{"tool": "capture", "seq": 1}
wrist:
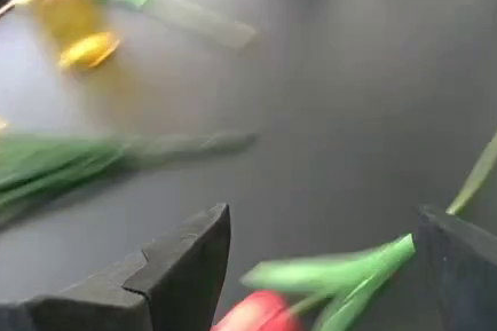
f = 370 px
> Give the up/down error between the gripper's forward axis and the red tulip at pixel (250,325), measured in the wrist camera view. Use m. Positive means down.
+0.092
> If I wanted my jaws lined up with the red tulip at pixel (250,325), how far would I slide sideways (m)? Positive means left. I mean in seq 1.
+0.032
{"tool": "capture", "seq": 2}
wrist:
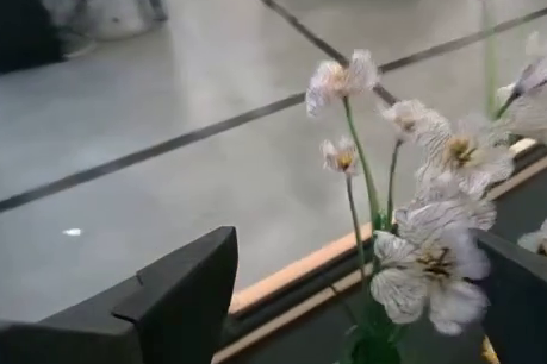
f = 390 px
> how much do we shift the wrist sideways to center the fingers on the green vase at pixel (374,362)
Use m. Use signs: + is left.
-0.029
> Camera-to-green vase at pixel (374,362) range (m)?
0.268
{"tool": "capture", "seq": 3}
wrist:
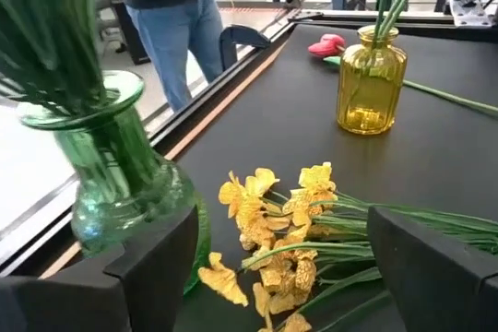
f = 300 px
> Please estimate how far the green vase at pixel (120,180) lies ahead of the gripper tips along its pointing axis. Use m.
0.034
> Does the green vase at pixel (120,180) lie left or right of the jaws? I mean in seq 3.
left
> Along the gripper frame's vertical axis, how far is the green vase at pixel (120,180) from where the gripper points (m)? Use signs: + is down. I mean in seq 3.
-0.002
